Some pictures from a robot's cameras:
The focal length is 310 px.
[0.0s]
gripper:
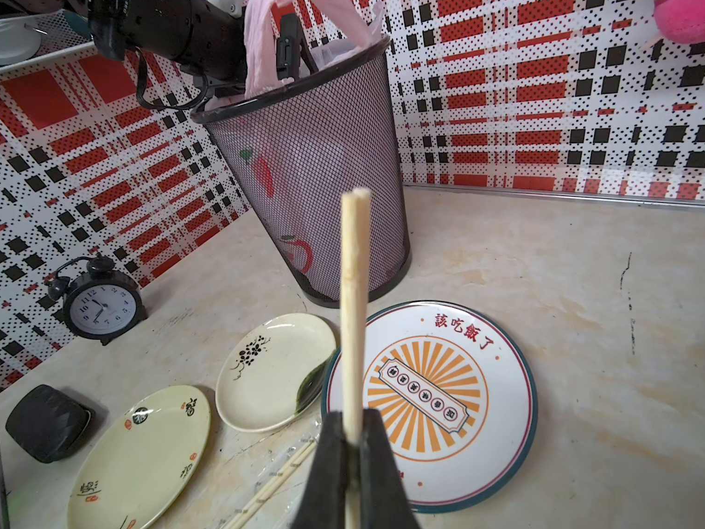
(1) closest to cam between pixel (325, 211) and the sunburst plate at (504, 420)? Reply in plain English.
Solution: Between the sunburst plate at (504, 420) and pixel (325, 211), the nearer to the camera turns out to be the sunburst plate at (504, 420).
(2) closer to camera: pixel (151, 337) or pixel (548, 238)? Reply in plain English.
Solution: Between pixel (548, 238) and pixel (151, 337), the nearer to the camera turns out to be pixel (548, 238).
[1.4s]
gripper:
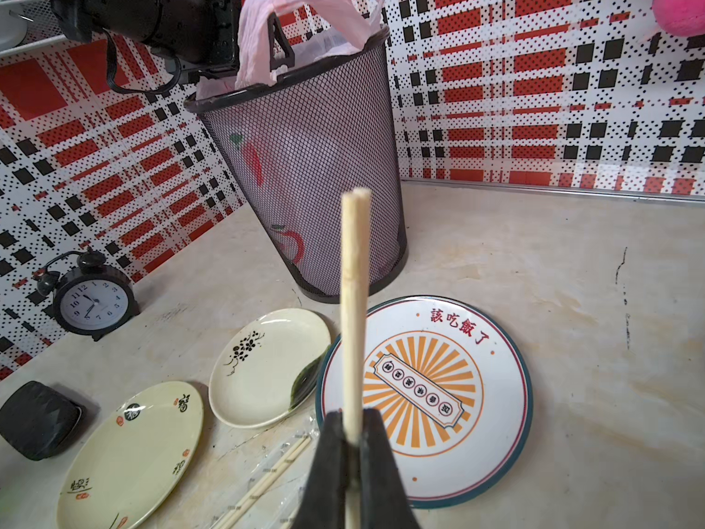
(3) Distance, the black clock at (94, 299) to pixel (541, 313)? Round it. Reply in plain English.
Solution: The distance from the black clock at (94, 299) to pixel (541, 313) is 66 centimetres.
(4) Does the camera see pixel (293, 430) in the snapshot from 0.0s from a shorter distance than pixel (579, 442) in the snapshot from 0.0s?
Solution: Nope.
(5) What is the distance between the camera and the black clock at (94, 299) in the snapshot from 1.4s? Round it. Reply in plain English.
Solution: The range from the camera to the black clock at (94, 299) in the snapshot from 1.4s is 51 centimetres.
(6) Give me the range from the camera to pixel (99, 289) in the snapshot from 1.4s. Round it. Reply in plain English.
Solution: From where the picture was taken, pixel (99, 289) in the snapshot from 1.4s is about 51 centimetres away.
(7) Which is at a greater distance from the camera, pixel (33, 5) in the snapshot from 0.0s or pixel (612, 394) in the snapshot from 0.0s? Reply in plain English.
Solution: Of pixel (33, 5) in the snapshot from 0.0s and pixel (612, 394) in the snapshot from 0.0s, the one sitting further away is pixel (612, 394) in the snapshot from 0.0s.
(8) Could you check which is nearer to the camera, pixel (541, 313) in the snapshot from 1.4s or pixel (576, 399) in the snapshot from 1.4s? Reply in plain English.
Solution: Measured from the camera, the closer of pixel (541, 313) in the snapshot from 1.4s and pixel (576, 399) in the snapshot from 1.4s is pixel (576, 399) in the snapshot from 1.4s.
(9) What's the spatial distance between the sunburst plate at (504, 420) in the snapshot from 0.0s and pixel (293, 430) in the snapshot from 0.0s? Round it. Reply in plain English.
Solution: The distance of the sunburst plate at (504, 420) in the snapshot from 0.0s from pixel (293, 430) in the snapshot from 0.0s is about 21 centimetres.
